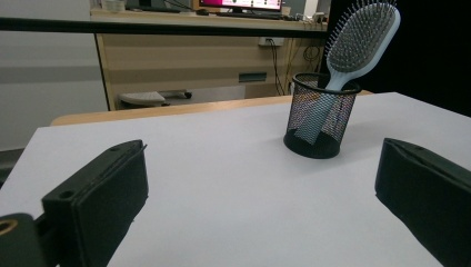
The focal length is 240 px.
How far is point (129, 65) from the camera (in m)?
1.306
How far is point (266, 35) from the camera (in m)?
1.243
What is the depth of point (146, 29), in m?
0.976
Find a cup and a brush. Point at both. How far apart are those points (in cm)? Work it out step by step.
Cup: pixel (321, 106), depth ~ 29.9 cm
Brush: pixel (367, 26), depth ~ 32.4 cm
Offset across the image ~ 13.2 cm
Depth offset = 32.4 - 29.9 = 2.5 cm
Total distance = sqrt(offset across the image**2 + depth offset**2) = sqrt(13.2**2 + 2.5**2) = 13.4 cm
